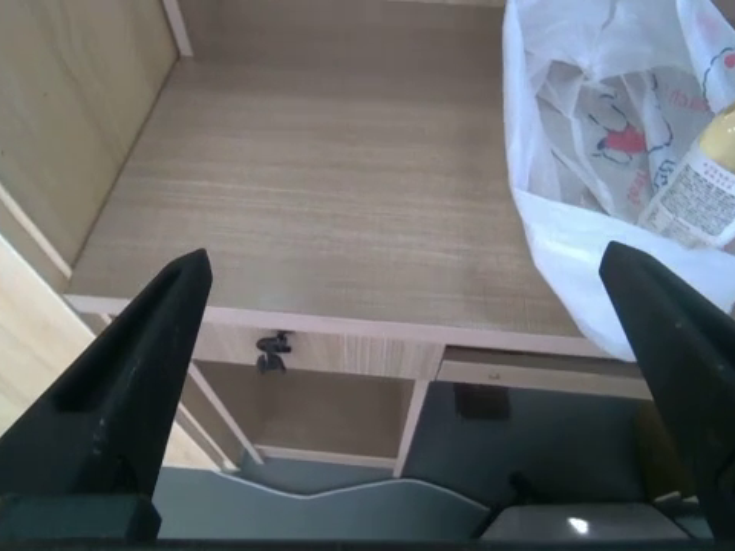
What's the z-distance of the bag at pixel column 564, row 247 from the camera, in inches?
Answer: 13.5 inches
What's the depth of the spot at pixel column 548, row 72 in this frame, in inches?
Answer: 21.3 inches
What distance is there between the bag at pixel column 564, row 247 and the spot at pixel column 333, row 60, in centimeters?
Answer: 37.6 centimeters
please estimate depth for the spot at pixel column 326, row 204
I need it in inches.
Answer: 18.1 inches
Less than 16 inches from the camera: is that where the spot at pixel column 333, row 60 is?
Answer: no
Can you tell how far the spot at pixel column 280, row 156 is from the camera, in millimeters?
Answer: 493 millimeters
